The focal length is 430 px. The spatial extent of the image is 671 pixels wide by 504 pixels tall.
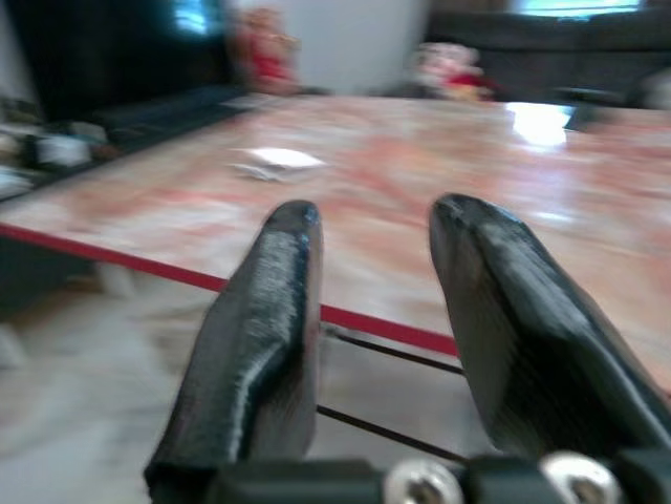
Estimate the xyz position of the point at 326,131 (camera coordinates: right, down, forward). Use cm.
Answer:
(-1.5, -21.4, 80.4)

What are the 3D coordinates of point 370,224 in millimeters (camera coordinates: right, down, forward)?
(35, -21, 422)

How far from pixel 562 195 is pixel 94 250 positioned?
48.7 centimetres

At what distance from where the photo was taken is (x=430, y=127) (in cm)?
80.7

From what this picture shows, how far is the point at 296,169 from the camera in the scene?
57.1 centimetres

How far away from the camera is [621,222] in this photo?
402 mm

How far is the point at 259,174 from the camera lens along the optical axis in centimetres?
55.7

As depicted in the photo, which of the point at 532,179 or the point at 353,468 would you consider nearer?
the point at 353,468

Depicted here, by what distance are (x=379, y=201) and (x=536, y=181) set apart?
0.196 m

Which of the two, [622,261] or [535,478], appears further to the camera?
[622,261]

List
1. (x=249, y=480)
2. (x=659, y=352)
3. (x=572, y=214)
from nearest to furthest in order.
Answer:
1. (x=249, y=480)
2. (x=659, y=352)
3. (x=572, y=214)

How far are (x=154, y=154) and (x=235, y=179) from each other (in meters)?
0.254

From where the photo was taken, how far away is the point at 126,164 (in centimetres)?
69.7

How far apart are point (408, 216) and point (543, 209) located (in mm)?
139

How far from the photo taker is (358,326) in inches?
11.73

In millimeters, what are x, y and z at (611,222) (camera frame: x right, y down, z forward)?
(264, -22, 403)

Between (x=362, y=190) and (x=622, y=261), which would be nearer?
(x=622, y=261)

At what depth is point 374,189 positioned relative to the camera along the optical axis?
1.656 feet

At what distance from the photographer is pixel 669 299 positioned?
0.962 feet

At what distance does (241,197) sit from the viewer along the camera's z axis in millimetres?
505

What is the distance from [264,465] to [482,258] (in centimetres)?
4.5

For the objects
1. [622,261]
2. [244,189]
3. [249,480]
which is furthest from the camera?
[244,189]

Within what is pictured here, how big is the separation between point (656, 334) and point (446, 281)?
25.4 centimetres
